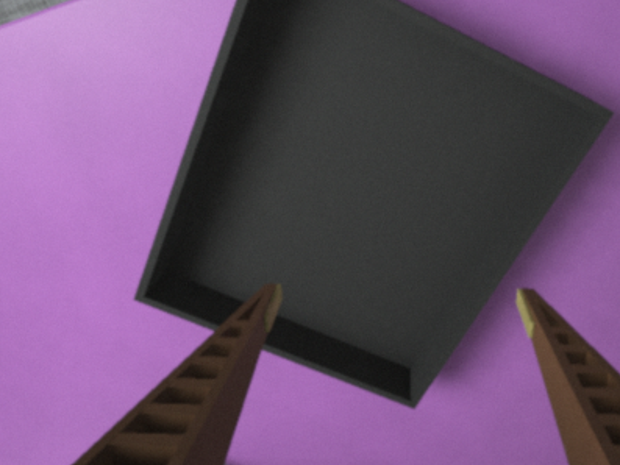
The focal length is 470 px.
**From the viewpoint of this shot, is the tray near (358, 175) under 60 cm away?**
yep

**From the viewpoint of this shot, is the spot at pixel (330, 147) under 11 cm away?**
nope

**From the viewpoint of this shot, is the spot at pixel (111, 236) under 60 cm away?**
yep

